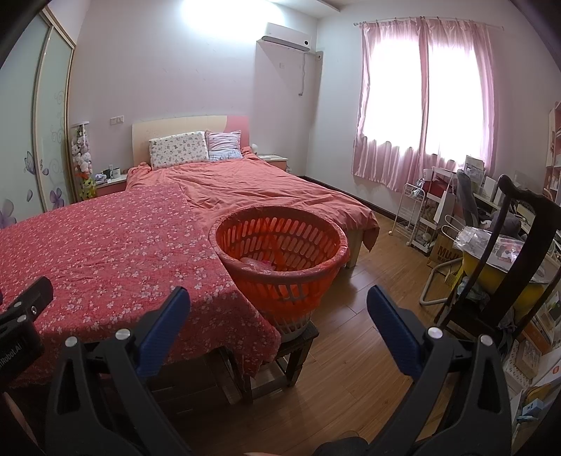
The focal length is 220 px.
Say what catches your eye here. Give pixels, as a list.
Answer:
- dark wooden stool (281, 354)

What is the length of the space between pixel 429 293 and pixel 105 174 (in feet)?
10.648

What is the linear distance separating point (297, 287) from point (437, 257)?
1733mm

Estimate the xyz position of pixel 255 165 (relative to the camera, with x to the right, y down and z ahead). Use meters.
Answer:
(-0.238, -0.659, 2.143)

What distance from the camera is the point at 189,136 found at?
214.0 cm

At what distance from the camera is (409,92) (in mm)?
1692

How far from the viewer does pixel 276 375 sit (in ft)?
2.518

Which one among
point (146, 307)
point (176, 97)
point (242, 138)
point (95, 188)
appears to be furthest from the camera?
point (242, 138)

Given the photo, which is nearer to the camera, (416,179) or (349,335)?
(349,335)

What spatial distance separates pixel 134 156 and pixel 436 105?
331.0 cm

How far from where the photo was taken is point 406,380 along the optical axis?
27.62 inches

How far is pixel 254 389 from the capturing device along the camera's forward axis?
0.688m

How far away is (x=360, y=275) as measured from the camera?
4.719 ft

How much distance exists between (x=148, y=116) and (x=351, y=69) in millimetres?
2691

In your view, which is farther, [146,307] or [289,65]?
[289,65]

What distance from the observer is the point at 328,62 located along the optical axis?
2504 mm

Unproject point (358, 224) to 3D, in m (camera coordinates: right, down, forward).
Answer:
(0.483, -0.032, 1.245)

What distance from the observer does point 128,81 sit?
1559 mm
